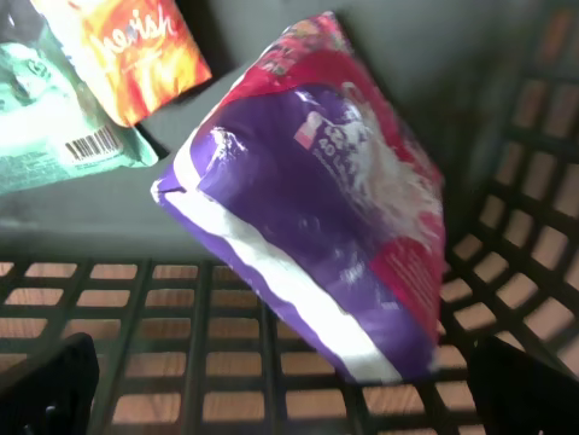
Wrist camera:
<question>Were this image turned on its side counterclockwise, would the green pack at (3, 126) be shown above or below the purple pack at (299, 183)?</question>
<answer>Below</answer>
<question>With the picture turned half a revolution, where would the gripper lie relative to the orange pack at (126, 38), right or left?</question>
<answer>Left</answer>
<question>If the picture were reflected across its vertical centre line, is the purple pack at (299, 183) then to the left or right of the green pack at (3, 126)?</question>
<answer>Left</answer>
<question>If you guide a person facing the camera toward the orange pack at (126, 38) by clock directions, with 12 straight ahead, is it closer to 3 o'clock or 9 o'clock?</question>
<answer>3 o'clock</answer>
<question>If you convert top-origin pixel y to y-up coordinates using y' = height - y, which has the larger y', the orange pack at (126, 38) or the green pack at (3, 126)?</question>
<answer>The orange pack</answer>
